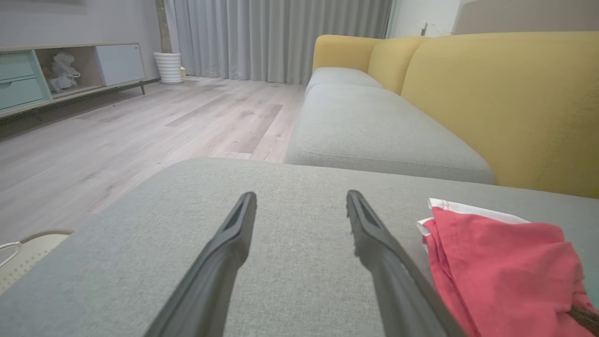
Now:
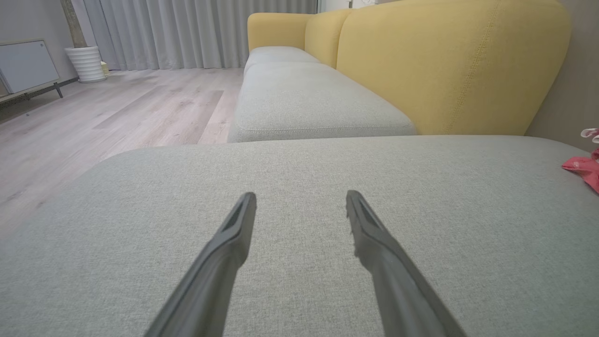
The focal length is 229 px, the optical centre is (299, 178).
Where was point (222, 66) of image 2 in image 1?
[285, 82]
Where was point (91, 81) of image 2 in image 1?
[170, 83]
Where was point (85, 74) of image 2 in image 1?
[166, 76]
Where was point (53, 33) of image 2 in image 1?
[146, 38]
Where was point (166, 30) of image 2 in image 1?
[240, 45]
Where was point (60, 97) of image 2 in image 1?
[142, 94]
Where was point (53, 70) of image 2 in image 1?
[141, 70]
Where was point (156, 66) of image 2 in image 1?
[226, 76]
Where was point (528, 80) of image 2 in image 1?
out of view
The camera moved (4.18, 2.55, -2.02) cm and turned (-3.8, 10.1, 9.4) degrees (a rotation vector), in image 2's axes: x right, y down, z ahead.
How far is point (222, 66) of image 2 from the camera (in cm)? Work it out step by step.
In image 1: (285, 82)
Lens distortion: small
Corrected for the turn = (285, 82) rotated by (3.8, -10.1, -9.4) degrees = (225, 67)
Disparity in x = 225 - 222 = 3 px, too small to triangulate
Depth ≈ 338.6 cm
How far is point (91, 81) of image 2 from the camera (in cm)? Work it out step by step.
In image 1: (170, 83)
Lens distortion: too large to triangulate
Depth ≈ 253.8 cm
